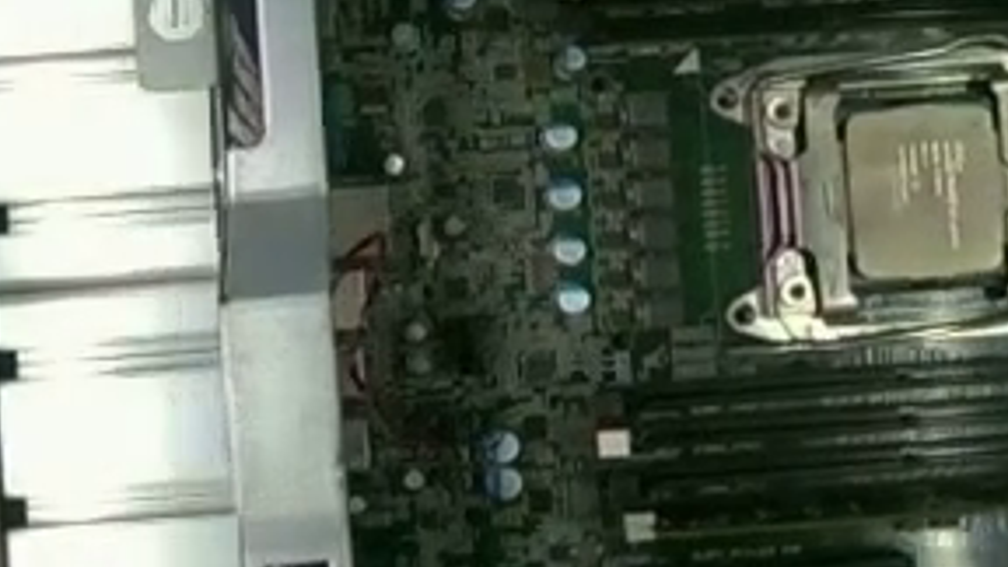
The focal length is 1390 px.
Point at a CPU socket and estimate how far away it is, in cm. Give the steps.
Position in the image: (915, 169)
Opposite edges: (902, 54), (924, 333)
Apparent size = sqrt((924 - 902)^2 + (333 - 54)^2) = 280 px
Physical size: about 7.2 cm
Depth = focal length * physical size / apparent size = 1390 * 7.2 / 280 = 35.7 cm
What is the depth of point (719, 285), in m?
0.358
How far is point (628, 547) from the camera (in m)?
0.355
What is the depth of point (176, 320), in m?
0.373
